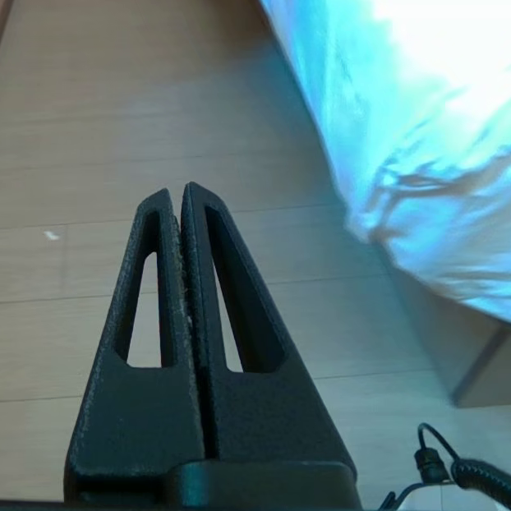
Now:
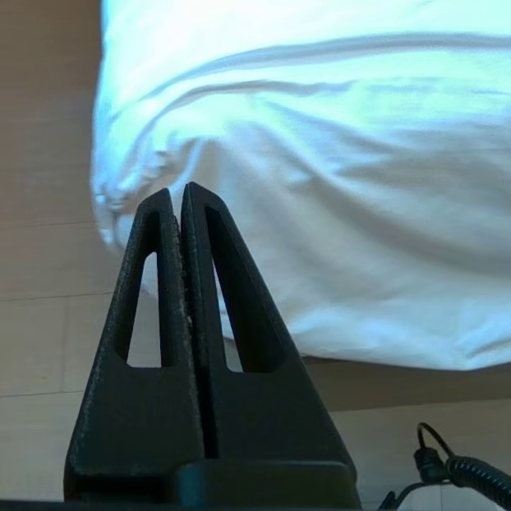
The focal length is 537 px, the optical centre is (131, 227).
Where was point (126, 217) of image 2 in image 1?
[438, 198]
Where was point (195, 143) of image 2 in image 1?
out of view
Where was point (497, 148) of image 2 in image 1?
out of view
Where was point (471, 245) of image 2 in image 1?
out of view
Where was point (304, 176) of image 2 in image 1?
out of view
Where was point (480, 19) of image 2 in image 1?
out of view
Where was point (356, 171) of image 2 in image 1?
out of view
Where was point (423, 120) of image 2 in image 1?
out of view
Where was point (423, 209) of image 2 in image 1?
out of view
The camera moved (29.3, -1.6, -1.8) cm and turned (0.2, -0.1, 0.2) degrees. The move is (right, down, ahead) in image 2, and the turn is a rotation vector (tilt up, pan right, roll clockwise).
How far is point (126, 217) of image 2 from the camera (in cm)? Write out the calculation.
Same point in image 1: (438, 198)
Lens distortion: small
Without the rotation = (438, 198) rotated by (-0.2, 0.1, -0.2) degrees = (439, 199)
Shift in x = 439 − 126 = 313 px
Pixels from centre = 439 − 131 = 308 px
Depth = (focal length × move right − pixels from centre × move ahead) / shift = (537 × 29.3 − 308 × (-1.8)) / 313 = (15734.1 − (-554.4)) / 313 = 16288.5 / 313 = 52.0 cm
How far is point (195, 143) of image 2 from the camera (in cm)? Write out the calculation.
Same point in image 1: out of view, so can't triangulate
Depth ≈ 43.5 cm
